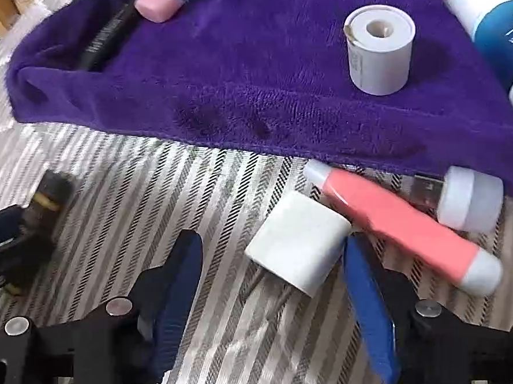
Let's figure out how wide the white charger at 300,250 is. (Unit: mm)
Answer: The white charger at 300,250 measures 28 mm across.
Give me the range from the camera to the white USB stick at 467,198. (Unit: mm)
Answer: The white USB stick at 467,198 lies at roughly 108 mm from the camera.
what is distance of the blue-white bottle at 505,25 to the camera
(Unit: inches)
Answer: Along the camera's viewing axis, the blue-white bottle at 505,25 is 4.8 in out.
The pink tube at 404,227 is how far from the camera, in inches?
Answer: The distance between the lens and the pink tube at 404,227 is 4.7 in.
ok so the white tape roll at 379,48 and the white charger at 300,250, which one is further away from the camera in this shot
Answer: When the white tape roll at 379,48 and the white charger at 300,250 are compared by camera distance, the farther is the white tape roll.
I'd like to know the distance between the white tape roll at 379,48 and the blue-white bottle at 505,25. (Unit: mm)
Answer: The white tape roll at 379,48 and the blue-white bottle at 505,25 sit about 61 mm from each other.
